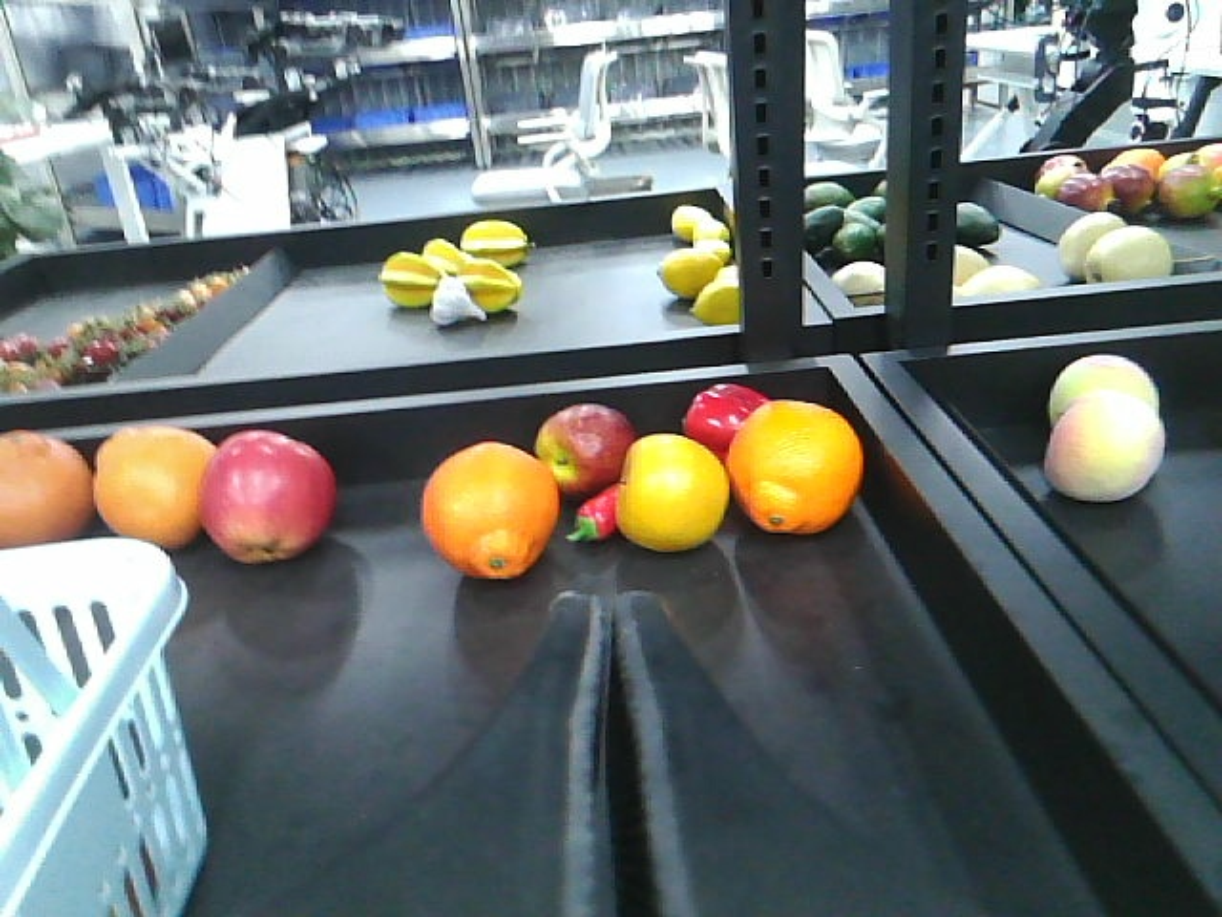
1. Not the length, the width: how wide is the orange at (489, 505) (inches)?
3.6
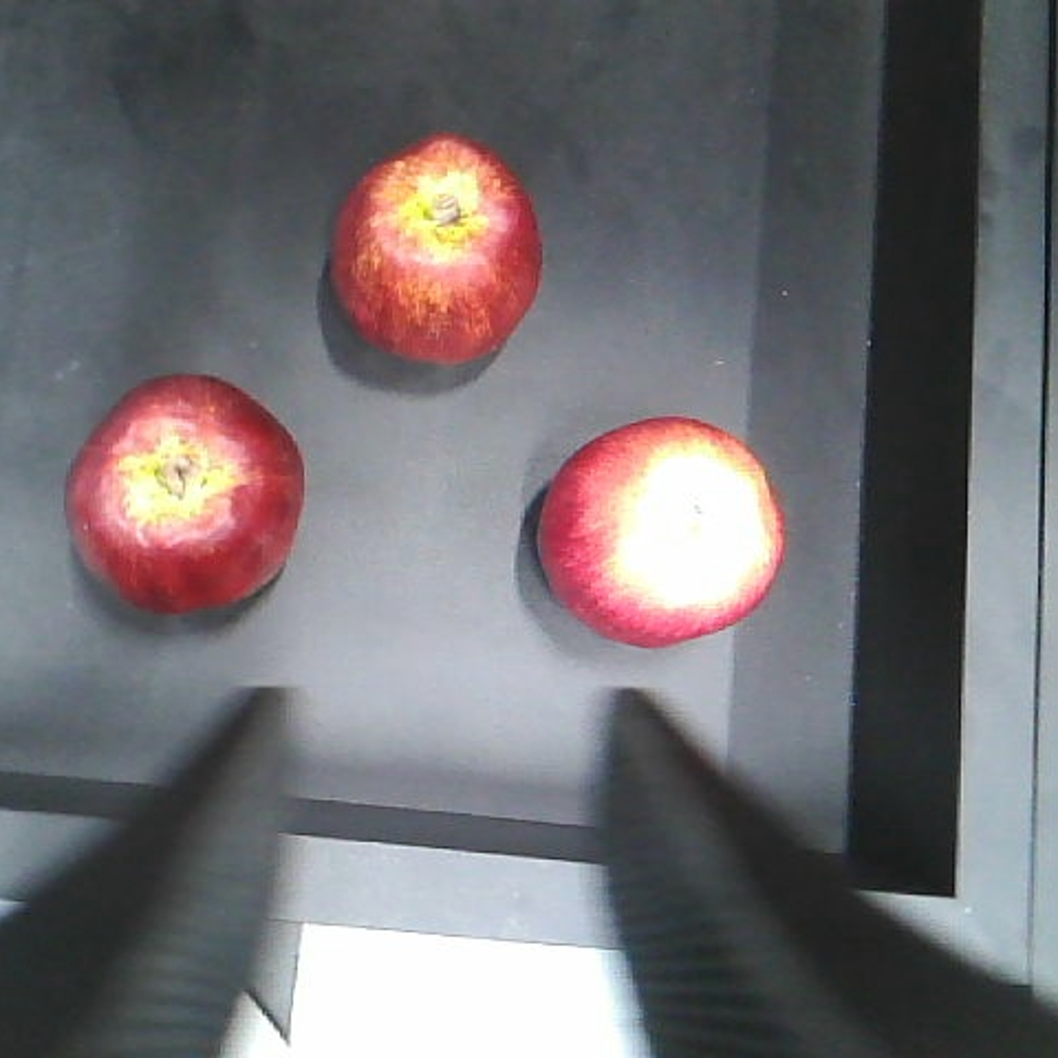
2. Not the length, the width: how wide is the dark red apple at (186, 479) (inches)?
2.8
